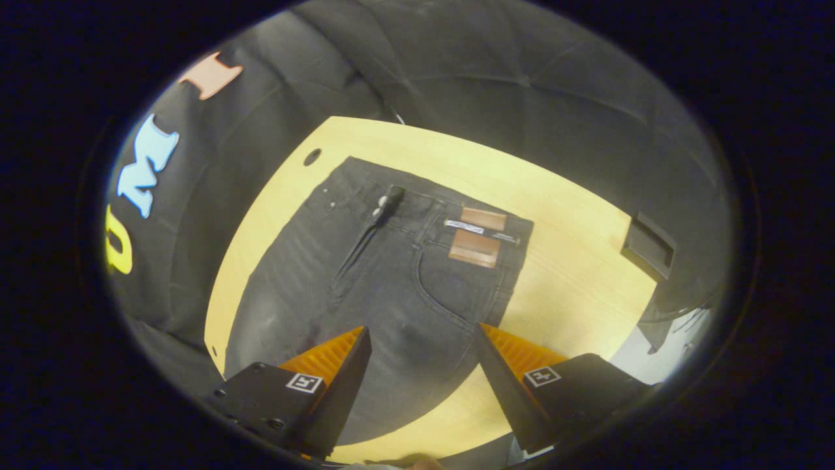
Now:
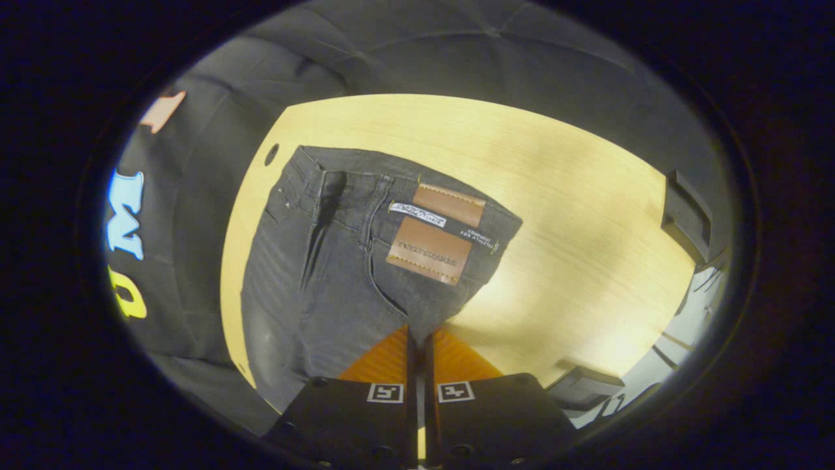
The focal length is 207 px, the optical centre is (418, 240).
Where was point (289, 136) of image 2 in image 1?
[332, 144]
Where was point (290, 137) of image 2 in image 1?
[333, 145]
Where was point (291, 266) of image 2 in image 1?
[324, 255]
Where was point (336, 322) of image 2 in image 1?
[362, 305]
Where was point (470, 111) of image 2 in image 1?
[495, 159]
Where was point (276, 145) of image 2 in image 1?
[318, 149]
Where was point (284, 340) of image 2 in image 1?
[294, 322]
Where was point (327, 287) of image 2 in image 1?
[360, 275]
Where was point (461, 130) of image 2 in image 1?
[487, 173]
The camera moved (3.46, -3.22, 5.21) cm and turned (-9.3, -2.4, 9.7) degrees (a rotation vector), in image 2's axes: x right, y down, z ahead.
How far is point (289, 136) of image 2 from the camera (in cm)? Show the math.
Same point in image 1: (332, 144)
Lens distortion: too large to triangulate
Estimated depth: about 30.3 cm
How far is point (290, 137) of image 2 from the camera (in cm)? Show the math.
Same point in image 1: (333, 145)
Lens distortion: too large to triangulate
Estimated depth: about 30.0 cm
